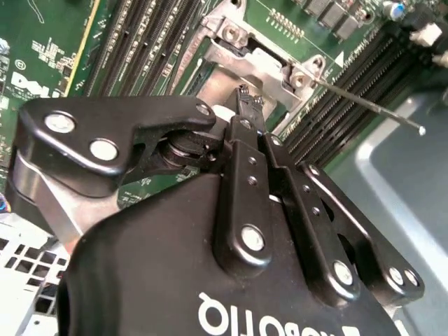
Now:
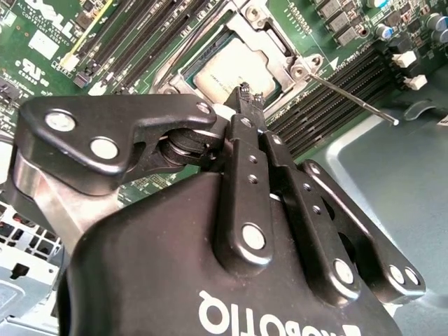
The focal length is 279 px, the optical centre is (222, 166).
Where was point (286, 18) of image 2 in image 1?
[271, 27]
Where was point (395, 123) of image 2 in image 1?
[420, 131]
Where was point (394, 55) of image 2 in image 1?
[412, 34]
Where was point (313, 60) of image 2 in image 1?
[315, 62]
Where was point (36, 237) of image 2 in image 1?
hidden
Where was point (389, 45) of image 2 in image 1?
[402, 25]
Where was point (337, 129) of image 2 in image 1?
[362, 129]
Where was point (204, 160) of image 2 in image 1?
moved
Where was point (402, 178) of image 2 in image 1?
out of view
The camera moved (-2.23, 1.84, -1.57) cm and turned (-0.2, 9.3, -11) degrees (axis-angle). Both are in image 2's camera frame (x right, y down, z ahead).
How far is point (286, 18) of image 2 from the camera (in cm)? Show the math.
Same point in image 1: (271, 27)
Lens distortion: small
Without the rotation = (271, 27) rotated by (0.2, -9.3, 11) degrees = (251, 36)
Parallax in x = 251 - 286 = -35 px
Pixels from centre = 251 - 222 = 29 px
Depth = (focal length · move right - pixels from centre · move ahead) / parallax = (279 · (-2.23) - 29 · (-1.57)) / (-35) = (-622.17 - (-45.53)) / (-35) = -576.64 / (-35) = 16.5 cm
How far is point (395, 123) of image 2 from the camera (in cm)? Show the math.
Same point in image 1: (420, 131)
Lens distortion: small
Without the rotation = (420, 131) rotated by (0.2, -9.3, 11) degrees = (361, 164)
Parallax in y = 164 - 123 = 41 px
Pixels from centre = 164 - 166 = -2 px
Depth = (focal length · move down - pixels from centre · move ahead) / parallax = (279 · 1.84 - (-2) · (-1.57)) / 41 = (513.36 - 3.14) / 41 = 510.22 / 41 = 12.4 cm
